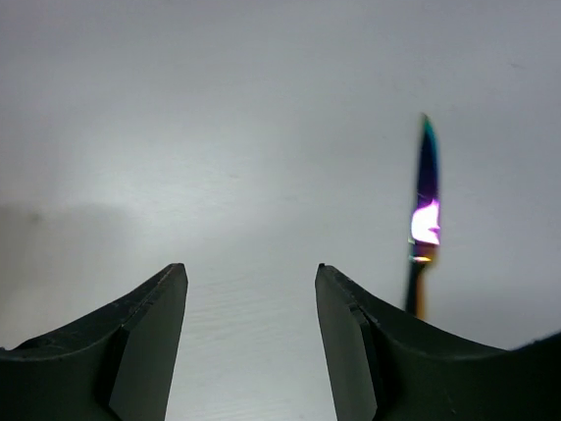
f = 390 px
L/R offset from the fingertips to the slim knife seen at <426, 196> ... Right by 14 centimeters.
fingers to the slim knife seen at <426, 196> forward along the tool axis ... 13 centimeters.
